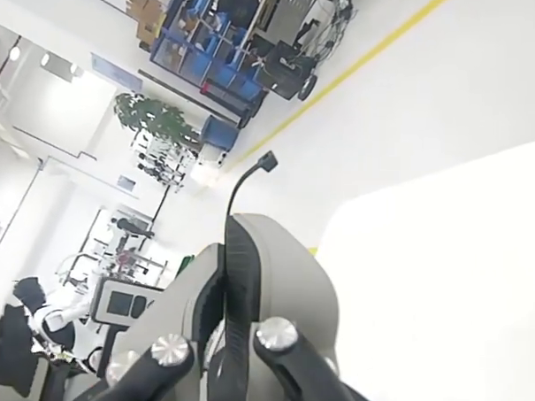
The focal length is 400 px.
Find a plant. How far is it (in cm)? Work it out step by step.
Position in the image: (139, 112)
Edges: (114, 104), (195, 132)
Span in the image = √((195 − 114)² + (132 − 104)²) = 86 px
Physical span ≈ 136.9 cm
Distance = focal length × physical span ÷ span in the image = 400 × 136.9 ÷ 86 = 636.7 cm
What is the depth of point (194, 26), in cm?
476.2
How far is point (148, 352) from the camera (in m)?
0.086
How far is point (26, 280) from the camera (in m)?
2.795
